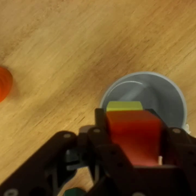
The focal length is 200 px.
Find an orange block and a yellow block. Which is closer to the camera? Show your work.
Orange block: at (134, 133), depth ≈ 12.9 cm
Yellow block: at (125, 105), depth ≈ 16.3 cm
Depths: 12.9 < 16.3
Closer: orange block
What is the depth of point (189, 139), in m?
0.118
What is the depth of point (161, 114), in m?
0.233
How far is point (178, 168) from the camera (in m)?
0.092
